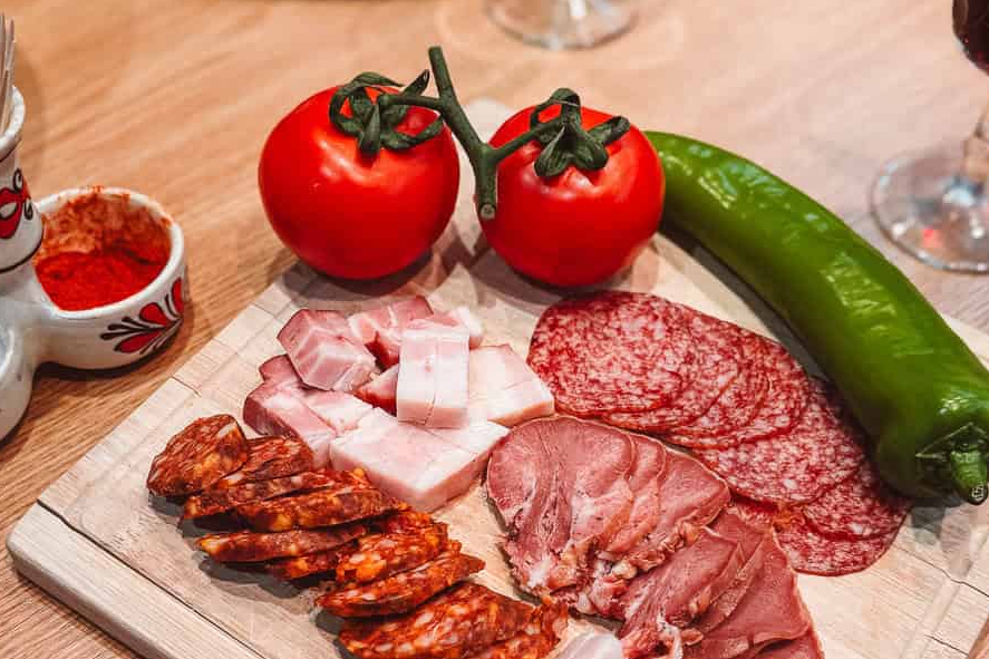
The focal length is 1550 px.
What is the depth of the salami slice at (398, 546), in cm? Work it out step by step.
Endpoints: (335, 581), (443, 524)
Physical size ≈ 3.7 cm
Size in pixels = √((443 − 335)² + (581 − 524)²) = 122 px
Distance from the camera = focal length × physical size / size in pixels = 1550 × 3.7 / 122 = 47.0 cm
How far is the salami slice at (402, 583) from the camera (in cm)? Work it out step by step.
Endpoints: (325, 613), (479, 559)
Physical size ≈ 4.8 cm
Size in pixels = √((479 − 325)² + (613 − 559)²) = 163 px
Distance from the camera = focal length × physical size / size in pixels = 1550 × 4.8 / 163 = 45.6 cm
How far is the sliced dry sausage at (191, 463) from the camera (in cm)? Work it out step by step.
Endpoints: (147, 488), (243, 429)
Physical size ≈ 3.6 cm
Size in pixels = √((243 − 147)² + (488 − 429)²) = 113 px
Distance from the camera = focal length × physical size / size in pixels = 1550 × 3.6 / 113 = 49.4 cm
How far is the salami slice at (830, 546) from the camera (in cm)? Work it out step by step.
Endpoints: (776, 530), (897, 535)
Physical size ≈ 3.9 cm
Size in pixels = √((897 − 776)² + (535 − 530)²) = 121 px
Distance from the camera = focal length × physical size / size in pixels = 1550 × 3.9 / 121 = 50.0 cm
